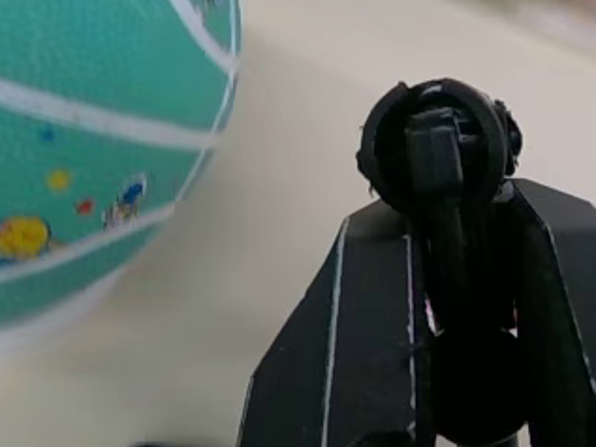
Query: From the camera, how far is the surface at (480, 181)?
Result: I'd say 0.084 metres.
Query: What's the depth of the surface at (375, 233) in this frame?
Result: Estimated at 0.083 metres.
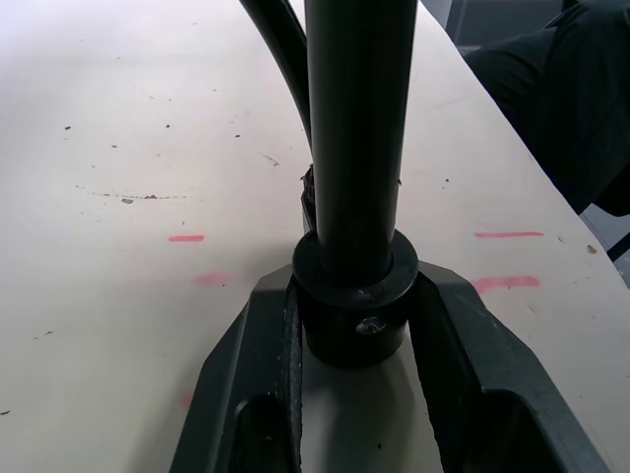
Query: From the camera, how far is the surface at (68, 323)?
Result: I'd say 0.102 metres.
Query: What's the depth of the surface at (222, 173) in this frame?
Result: Estimated at 0.148 metres.
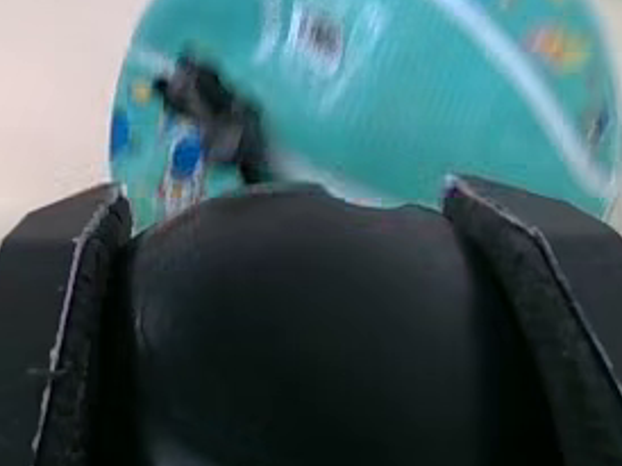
Query: From the camera, how far is the surface at (523, 226)?
Result: I'd say 0.078 metres.
Query: What's the depth of the surface at (446, 292) in this frame?
Result: Estimated at 0.076 metres.
